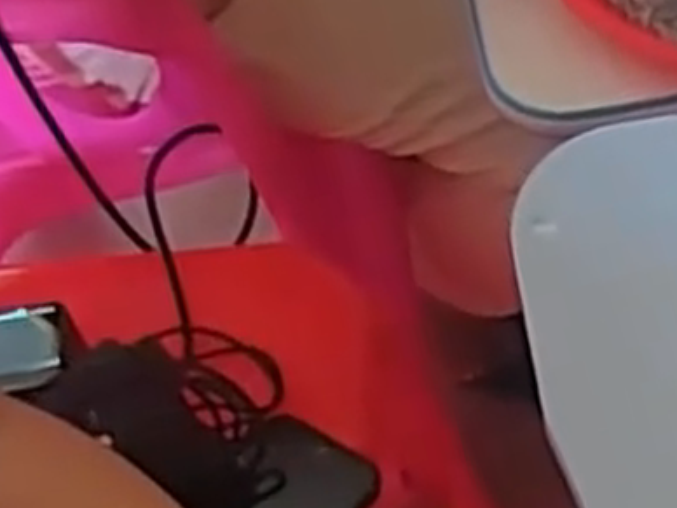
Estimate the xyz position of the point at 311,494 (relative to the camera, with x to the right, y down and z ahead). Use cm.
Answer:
(-1.3, 13.0, 75.7)

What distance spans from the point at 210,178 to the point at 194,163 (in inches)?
0.79

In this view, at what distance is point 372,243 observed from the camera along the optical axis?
3.632ft

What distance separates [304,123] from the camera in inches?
37.49

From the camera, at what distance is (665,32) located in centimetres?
64.4

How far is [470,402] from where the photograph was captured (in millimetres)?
1323

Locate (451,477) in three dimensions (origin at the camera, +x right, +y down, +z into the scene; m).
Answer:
(0.094, 0.187, 1.152)

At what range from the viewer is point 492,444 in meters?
1.32

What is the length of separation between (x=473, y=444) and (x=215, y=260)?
0.51m

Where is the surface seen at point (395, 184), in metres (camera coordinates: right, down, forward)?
(0.044, -0.054, 1.071)

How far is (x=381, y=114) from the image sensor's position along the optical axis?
0.91 metres

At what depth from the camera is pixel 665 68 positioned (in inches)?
24.77

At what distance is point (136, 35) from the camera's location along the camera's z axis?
834 mm

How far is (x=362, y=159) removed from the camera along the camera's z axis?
105.7 cm

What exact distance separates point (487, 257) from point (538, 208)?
0.59 m

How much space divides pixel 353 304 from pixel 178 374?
0.528 feet
